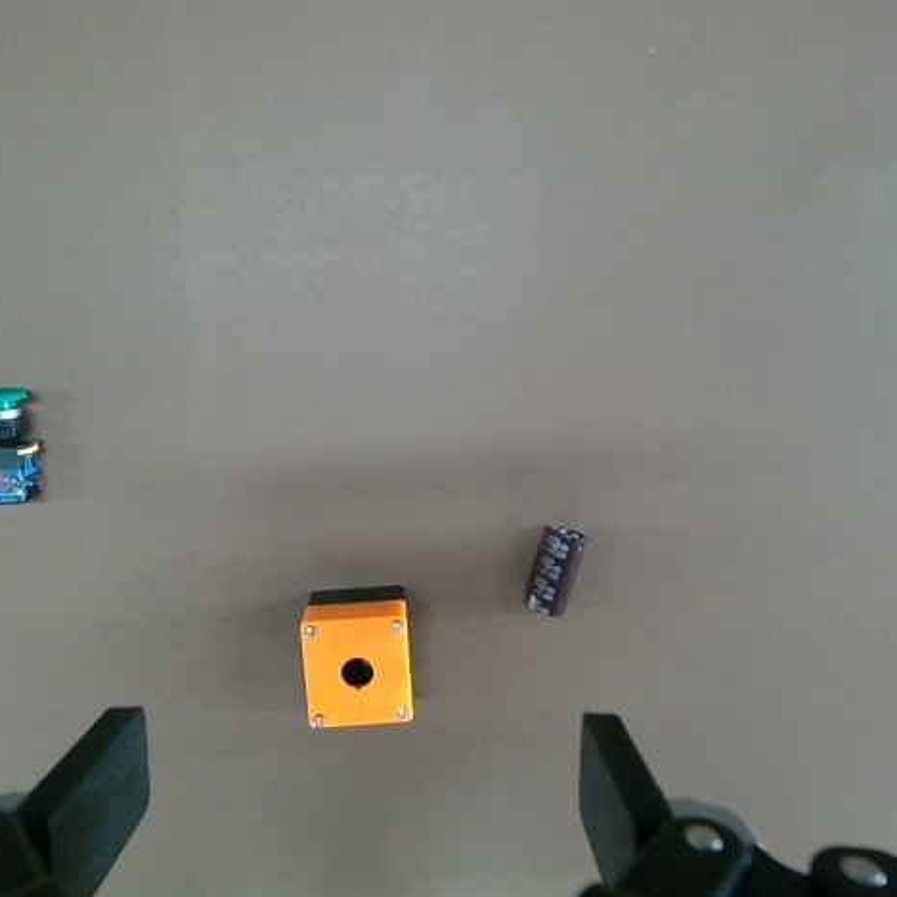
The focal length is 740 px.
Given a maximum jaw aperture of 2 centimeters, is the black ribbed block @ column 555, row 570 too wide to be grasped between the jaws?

Yes.

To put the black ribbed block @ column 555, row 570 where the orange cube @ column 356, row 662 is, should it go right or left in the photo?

left

